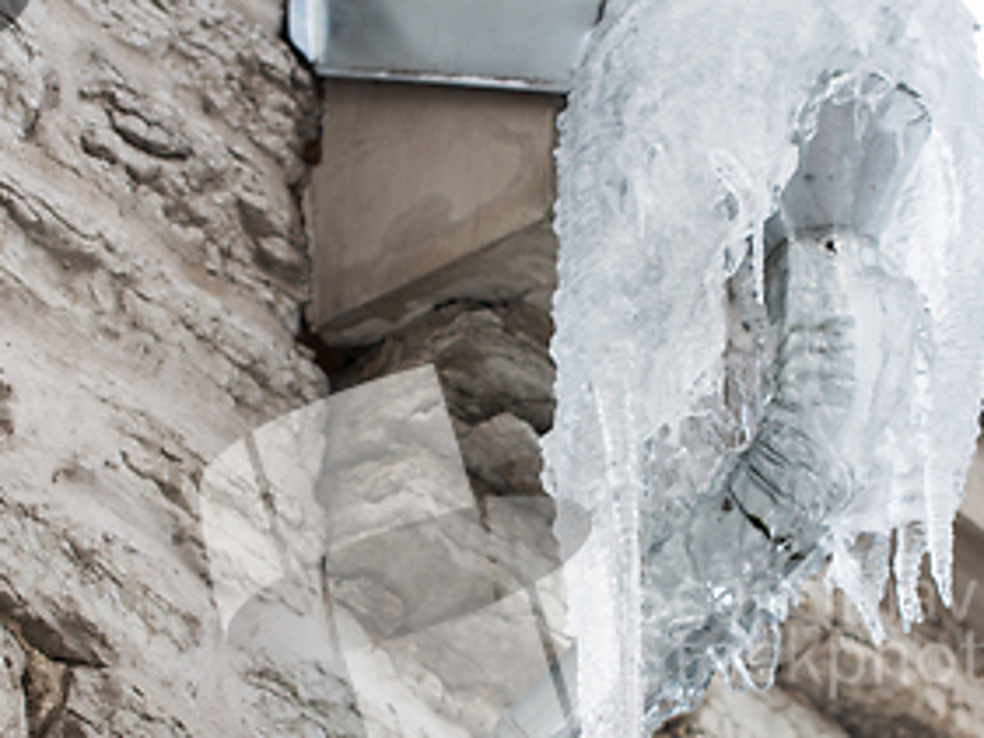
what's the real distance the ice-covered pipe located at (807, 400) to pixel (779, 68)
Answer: Roughly 1.2 ft.
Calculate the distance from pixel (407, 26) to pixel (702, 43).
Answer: Roughly 1.7 ft.
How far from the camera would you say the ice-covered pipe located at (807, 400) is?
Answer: Roughly 9.6 ft.
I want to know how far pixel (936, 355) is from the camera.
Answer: Roughly 10.0 ft.
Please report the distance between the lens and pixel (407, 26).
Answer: Roughly 11.0 ft.
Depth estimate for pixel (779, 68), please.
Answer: Roughly 9.6 ft.
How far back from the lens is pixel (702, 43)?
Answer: Roughly 9.8 ft.
